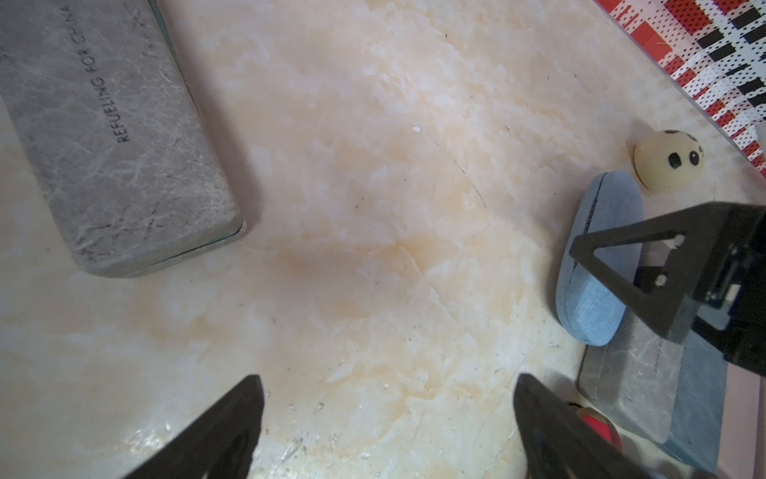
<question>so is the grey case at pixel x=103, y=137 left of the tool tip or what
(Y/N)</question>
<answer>Y</answer>
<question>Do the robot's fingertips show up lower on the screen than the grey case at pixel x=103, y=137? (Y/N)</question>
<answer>Y.</answer>
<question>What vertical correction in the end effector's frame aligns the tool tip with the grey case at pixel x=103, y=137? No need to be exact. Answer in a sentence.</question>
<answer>For the arm to point straight at the grey case at pixel x=103, y=137, its up/down shift in the end effector's frame is 0.07 meters up.</answer>
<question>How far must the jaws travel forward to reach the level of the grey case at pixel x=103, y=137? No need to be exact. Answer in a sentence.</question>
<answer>Depth-wise, along the approach, the grey case at pixel x=103, y=137 lies in front of the fingers by 0.06 meters.</answer>
